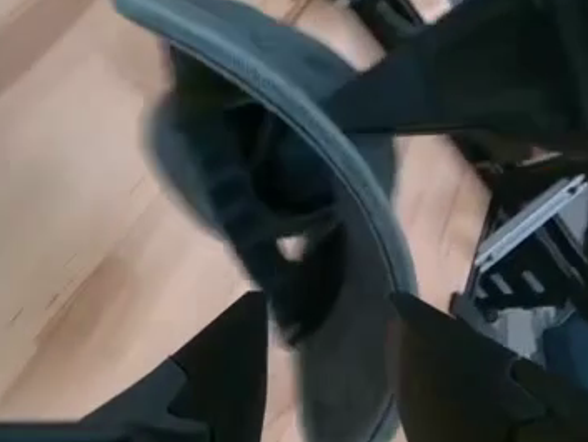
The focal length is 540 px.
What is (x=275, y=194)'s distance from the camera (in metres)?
0.175

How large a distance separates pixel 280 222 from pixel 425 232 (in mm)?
424

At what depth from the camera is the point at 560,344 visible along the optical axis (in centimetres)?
144.0

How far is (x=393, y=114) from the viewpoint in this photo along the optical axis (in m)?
0.173

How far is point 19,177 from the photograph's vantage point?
315mm

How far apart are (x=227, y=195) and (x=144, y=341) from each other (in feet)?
0.687

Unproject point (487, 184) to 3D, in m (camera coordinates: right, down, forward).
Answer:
(0.241, -0.046, 0.679)

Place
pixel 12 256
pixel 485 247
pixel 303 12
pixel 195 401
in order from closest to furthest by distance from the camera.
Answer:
pixel 195 401 → pixel 12 256 → pixel 303 12 → pixel 485 247

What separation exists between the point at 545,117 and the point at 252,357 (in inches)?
4.94

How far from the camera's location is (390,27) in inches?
22.48

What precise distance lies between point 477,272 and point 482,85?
491 millimetres

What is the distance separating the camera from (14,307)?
11.77 inches

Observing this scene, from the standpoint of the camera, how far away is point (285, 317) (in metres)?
0.175

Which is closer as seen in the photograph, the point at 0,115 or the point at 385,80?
the point at 385,80

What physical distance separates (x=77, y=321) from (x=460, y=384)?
0.295 meters

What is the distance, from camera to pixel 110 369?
32.8cm

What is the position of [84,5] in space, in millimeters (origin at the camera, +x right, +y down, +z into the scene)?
(-144, -147, 365)

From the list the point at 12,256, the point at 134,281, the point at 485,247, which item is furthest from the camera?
the point at 485,247

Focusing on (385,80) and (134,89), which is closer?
(385,80)

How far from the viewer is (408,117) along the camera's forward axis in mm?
172

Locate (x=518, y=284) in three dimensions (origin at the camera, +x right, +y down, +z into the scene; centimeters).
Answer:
(32.1, 9.1, 77.6)

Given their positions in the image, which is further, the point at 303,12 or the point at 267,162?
the point at 303,12
